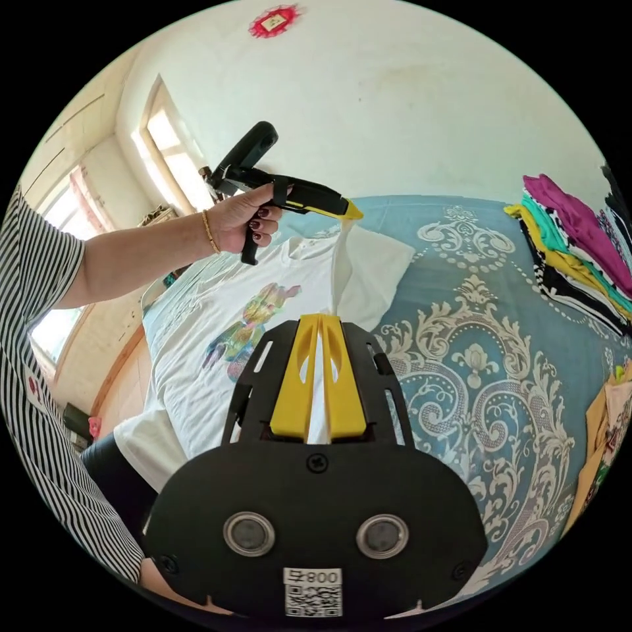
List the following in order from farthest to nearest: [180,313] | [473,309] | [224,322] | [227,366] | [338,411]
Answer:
[180,313]
[224,322]
[227,366]
[473,309]
[338,411]

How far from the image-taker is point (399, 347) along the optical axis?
9.50 inches

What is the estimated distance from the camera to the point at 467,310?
0.229 meters

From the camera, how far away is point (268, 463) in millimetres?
43

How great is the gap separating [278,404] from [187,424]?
0.334 m

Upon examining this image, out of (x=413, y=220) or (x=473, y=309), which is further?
(x=413, y=220)

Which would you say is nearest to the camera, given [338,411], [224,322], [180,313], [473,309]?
[338,411]

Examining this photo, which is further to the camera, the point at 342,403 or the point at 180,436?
the point at 180,436

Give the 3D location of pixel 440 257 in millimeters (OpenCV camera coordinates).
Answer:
(258, -135, 324)

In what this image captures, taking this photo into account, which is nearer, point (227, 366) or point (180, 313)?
point (227, 366)

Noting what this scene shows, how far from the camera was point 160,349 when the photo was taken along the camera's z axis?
47.4 centimetres

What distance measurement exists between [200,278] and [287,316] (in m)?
0.721

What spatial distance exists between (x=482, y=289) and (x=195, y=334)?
678mm

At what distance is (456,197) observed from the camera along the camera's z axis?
0.482m

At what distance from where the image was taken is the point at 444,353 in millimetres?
209

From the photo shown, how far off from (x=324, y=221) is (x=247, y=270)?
0.346 meters

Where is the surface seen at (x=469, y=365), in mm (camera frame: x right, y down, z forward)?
(194, 57, 184)

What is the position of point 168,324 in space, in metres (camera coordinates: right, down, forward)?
(-0.607, 0.015, 0.605)

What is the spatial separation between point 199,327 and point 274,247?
0.375 meters

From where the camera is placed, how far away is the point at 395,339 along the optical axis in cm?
25.2

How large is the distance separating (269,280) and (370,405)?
47.6 centimetres

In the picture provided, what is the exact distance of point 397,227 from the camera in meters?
0.453

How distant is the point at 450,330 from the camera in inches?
8.83
